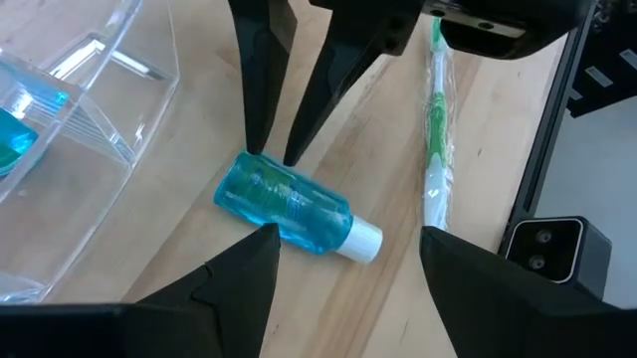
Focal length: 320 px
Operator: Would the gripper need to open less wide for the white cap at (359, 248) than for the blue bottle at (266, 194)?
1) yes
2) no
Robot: 1)
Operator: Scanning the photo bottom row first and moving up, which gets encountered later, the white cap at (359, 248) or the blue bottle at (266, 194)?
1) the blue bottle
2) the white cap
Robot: 1)
